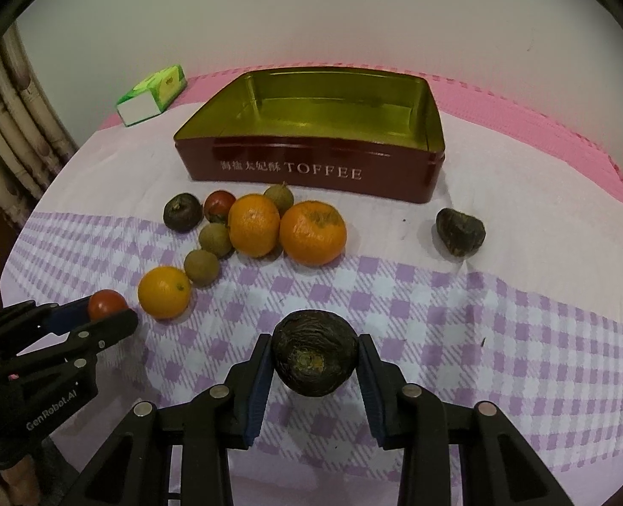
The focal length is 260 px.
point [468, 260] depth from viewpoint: 16 centimeters
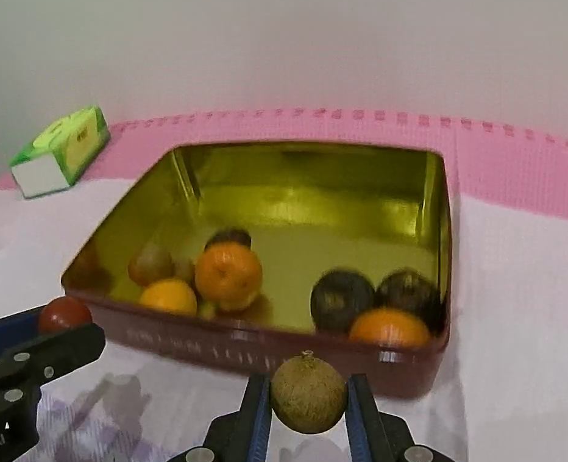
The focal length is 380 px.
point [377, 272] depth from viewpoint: 24 centimeters
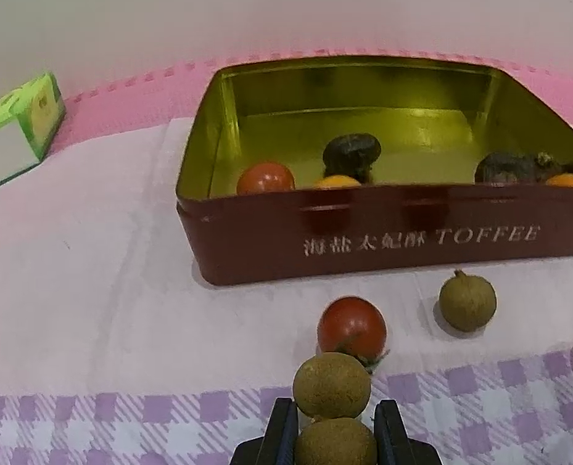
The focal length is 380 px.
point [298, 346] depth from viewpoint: 15 centimeters
